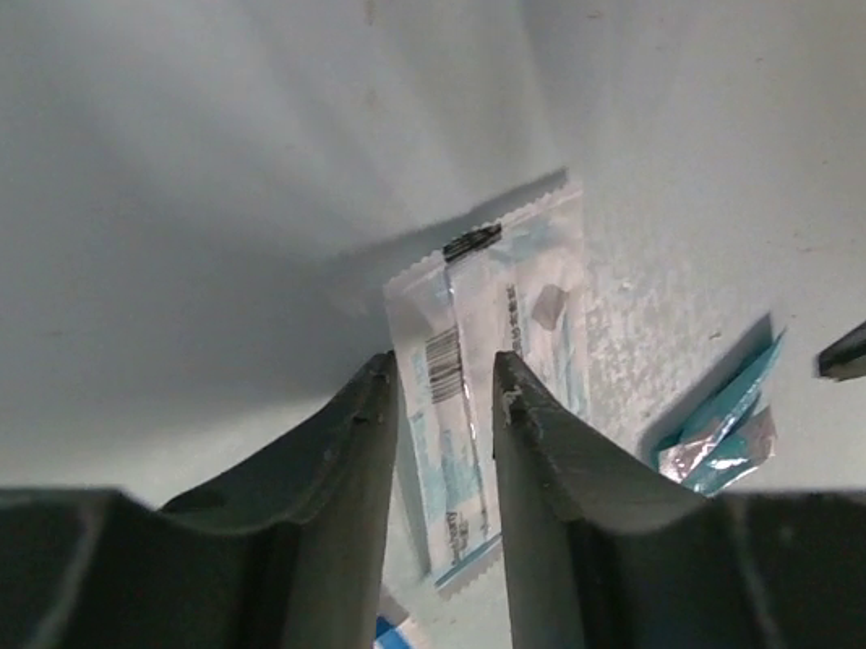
the packet @ <485, 300> side relative to gripper (left/right)	right
axial distance tip to the packet @ <485, 300> (metres)	0.02
